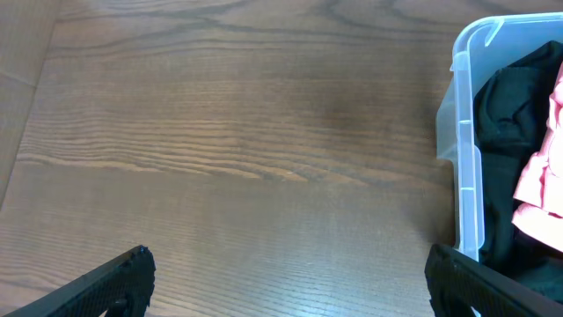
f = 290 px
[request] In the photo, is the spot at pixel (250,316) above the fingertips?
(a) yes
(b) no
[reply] (b)
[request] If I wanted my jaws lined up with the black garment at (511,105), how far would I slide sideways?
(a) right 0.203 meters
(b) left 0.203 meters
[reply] (a)
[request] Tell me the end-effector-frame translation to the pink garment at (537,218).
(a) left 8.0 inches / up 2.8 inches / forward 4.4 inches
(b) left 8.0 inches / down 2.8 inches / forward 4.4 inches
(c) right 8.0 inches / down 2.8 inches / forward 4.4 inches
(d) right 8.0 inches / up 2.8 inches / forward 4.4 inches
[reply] (c)
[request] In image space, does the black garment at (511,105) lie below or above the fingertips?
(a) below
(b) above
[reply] (b)
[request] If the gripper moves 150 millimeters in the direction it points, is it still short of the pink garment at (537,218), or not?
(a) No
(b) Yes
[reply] (a)
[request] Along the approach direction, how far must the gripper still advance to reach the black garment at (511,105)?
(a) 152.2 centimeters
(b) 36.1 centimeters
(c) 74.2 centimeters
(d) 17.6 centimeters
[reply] (d)
